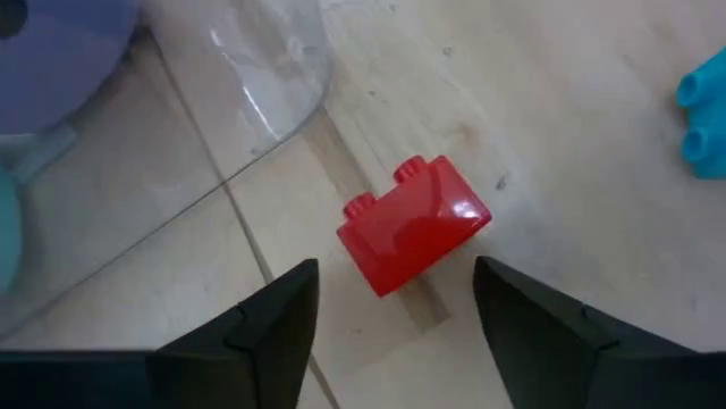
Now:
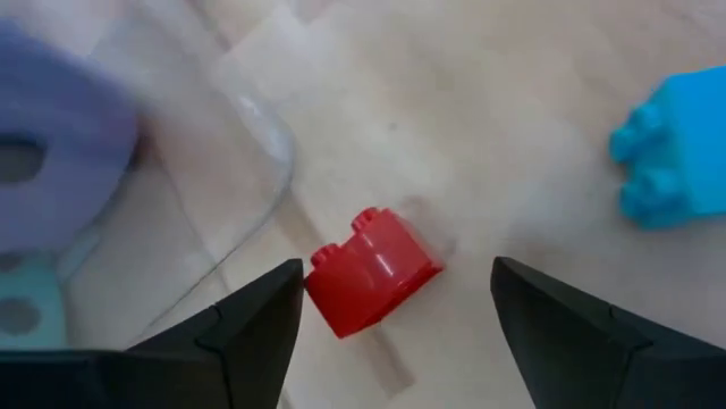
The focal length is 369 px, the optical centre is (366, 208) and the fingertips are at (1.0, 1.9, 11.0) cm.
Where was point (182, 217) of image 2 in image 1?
[185, 125]
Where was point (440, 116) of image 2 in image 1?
[500, 46]
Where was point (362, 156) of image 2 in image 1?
[411, 78]
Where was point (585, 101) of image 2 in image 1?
[654, 51]
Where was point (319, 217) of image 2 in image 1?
[356, 139]
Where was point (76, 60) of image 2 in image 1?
out of view
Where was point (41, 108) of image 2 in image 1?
out of view
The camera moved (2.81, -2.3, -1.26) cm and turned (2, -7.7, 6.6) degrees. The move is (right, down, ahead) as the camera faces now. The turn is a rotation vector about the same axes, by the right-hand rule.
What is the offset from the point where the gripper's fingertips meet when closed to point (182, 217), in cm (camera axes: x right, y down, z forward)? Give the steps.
Same point in image 1: (185, 125)
Lens distortion: small
Corrected for the turn = (185, 125) rotated by (-2, 7.7, -6.6) degrees = (237, 160)
Shift in y = 160 - 217 = -57 px
Pixels from centre = 160 - 208 = -48 px
Depth = (focal length * move down - pixels from centre * move ahead) / shift = (369 * (-2.3) - (-48) * (-1.26)) / (-57) = (-848.7 - 60.48) / (-57) = -909.18 / (-57) = 16.0 cm
Right of the camera = (x - centre x) * depth / focal length = (182 - 366) * 16.0 / 369 = -8.0 cm
Down from the camera = (y - centre y) * depth / focal length = (217 - 208) * 16.0 / 369 = 0.4 cm
From the fingertips = (right, down, depth) - fingertips = (-8.0, 0.4, 16.0) - (1.0, 1.9, 11.0) = (-9.0, -1.5, 5.0) cm
Between the fingers? no
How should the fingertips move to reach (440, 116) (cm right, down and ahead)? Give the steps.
Same point in image 1: (500, 46)
Lens distortion: small
Corrected for the turn = (500, 46) rotated by (-2, 7.7, -6.6) degrees = (536, 35)
Shift in x = 536 - 440 = 96 px
Pixels from centre = 536 - 366 = 170 px
Depth = (focal length * move right - pixels from centre * move ahead) / shift = (369 * 2.81 - 170 * (-1.26)) / 96 = (1036.89 - (-214.2)) / 96 = 1251.09 / 96 = 13.0 cm
Right of the camera = (x - centre x) * depth / focal length = (440 - 366) * 13.0 / 369 = 2.6 cm
Down from the camera = (y - centre y) * depth / focal length = (116 - 208) * 13.0 / 369 = -3.2 cm
From the fingertips = (right, down, depth) - fingertips = (2.6, -3.2, 13.0) - (1.0, 1.9, 11.0) = (1.6, -5.1, 2.0) cm
Between the fingers? no
